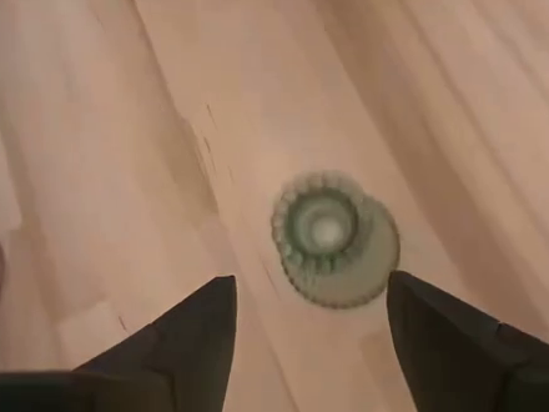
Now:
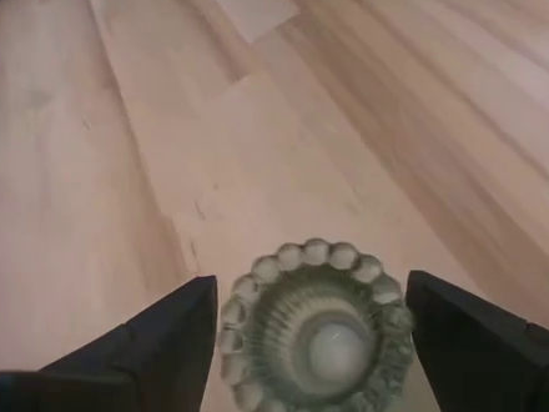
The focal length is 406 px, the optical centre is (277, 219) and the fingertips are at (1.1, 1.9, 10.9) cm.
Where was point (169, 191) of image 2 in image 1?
[184, 96]
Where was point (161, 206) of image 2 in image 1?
[178, 108]
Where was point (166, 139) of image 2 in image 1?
[179, 46]
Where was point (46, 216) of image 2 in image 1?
[74, 106]
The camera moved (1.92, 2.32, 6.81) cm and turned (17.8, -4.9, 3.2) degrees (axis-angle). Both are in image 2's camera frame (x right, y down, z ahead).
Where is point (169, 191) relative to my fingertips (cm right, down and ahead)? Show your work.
In image 1: (184, 96)
Lens distortion: small
Without the rotation = (184, 96) rotated by (-17.8, 4.9, -3.2) degrees = (220, 231)
Shift in x = 220 - 169 = 51 px
Pixels from centre = 220 - 277 = -57 px
Depth = (focal length × move right - pixels from centre × move ahead) / shift = (406 × 1.92 - (-57) × 6.81) / 51 = (779.52 - (-388.17)) / 51 = 1167.69 / 51 = 22.9 cm
Right of the camera = (x - centre x) × depth / focal length = (169 - 277) × 22.9 / 406 = -6.1 cm
Down from the camera = (y - centre y) × depth / focal length = (191 - 219) × 22.9 / 406 = -1.6 cm
From the fingertips = (right, down, depth) - fingertips = (-6.1, -1.6, 22.9) - (1.1, 1.9, 10.9) = (-7.2, -3.5, 12.0) cm
Between the fingers? no
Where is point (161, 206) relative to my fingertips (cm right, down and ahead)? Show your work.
In image 1: (178, 108)
Lens distortion: small
Without the rotation = (178, 108) rotated by (-17.8, 4.9, -3.2) degrees = (215, 242)
Shift in x = 215 - 161 = 54 px
Pixels from centre = 215 - 277 = -62 px
Depth = (focal length × move right - pixels from centre × move ahead) / shift = (406 × 1.92 - (-62) × 6.81) / 54 = (779.52 - (-422.22)) / 54 = 1201.74 / 54 = 22.3 cm
Right of the camera = (x - centre x) × depth / focal length = (161 - 277) × 22.3 / 406 = -6.4 cm
Down from the camera = (y - centre y) × depth / focal length = (206 - 219) × 22.3 / 406 = -0.7 cm
From the fingertips = (right, down, depth) - fingertips = (-6.4, -0.7, 22.3) - (1.1, 1.9, 10.9) = (-7.5, -2.6, 11.4) cm
Between the fingers? no
